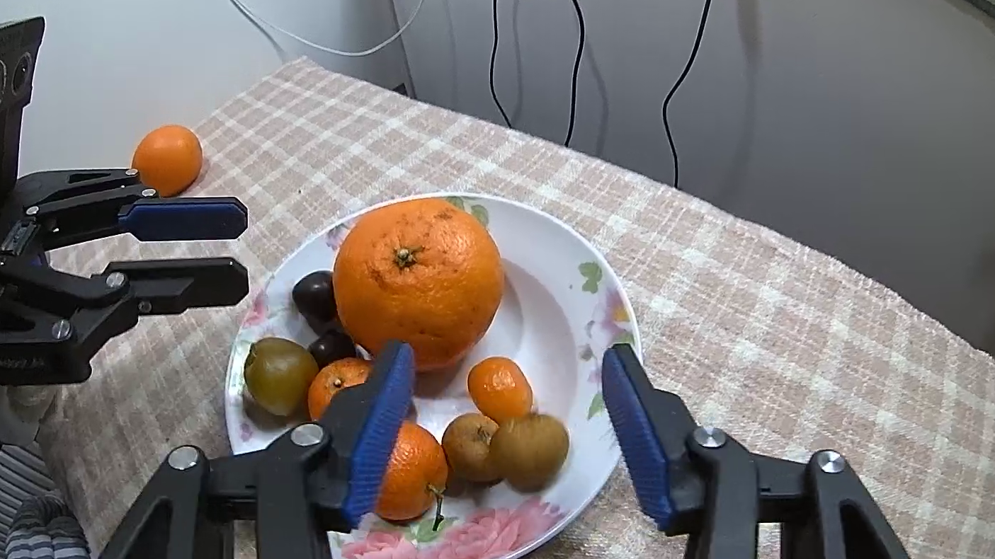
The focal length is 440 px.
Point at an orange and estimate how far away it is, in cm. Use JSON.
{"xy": [419, 271], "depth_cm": 15.6}
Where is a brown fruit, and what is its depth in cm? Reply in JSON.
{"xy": [529, 450], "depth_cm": 13.3}
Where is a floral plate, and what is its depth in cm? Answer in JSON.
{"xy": [564, 306], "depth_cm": 18.6}
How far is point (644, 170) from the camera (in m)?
0.48
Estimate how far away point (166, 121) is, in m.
0.37
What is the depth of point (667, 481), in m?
0.07
